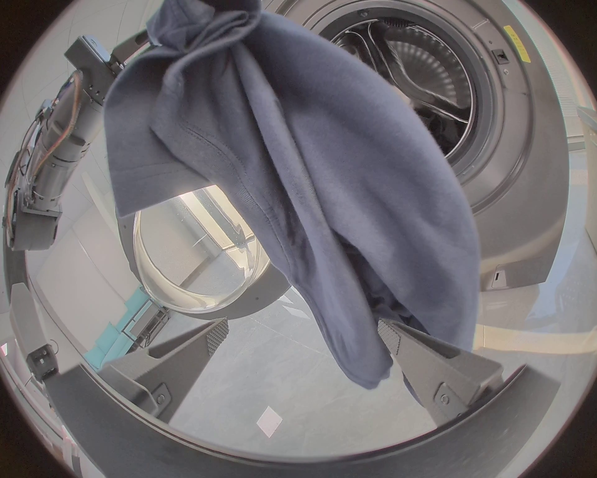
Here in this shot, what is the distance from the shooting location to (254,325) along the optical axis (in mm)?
707

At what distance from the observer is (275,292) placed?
355 millimetres

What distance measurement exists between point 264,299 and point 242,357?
0.455 metres

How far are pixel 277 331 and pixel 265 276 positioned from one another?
39.4 cm

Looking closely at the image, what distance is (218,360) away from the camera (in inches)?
24.42

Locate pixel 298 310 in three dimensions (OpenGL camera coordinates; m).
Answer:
(-0.003, -0.297, -0.634)

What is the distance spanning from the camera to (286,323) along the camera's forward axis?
60.9cm

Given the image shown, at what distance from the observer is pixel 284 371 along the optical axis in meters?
0.429

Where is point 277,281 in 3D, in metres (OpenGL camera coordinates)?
(-0.047, -0.095, -0.349)

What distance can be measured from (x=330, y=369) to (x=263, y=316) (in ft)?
1.495

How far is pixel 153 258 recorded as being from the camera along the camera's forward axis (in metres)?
0.270

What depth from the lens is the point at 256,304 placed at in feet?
1.152

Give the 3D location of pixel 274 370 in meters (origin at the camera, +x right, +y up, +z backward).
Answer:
(-0.083, -0.449, -0.451)

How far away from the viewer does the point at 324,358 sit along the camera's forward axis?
1.317ft

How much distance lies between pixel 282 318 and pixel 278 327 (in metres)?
0.043

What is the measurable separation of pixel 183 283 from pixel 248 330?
0.541m

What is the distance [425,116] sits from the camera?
0.299m
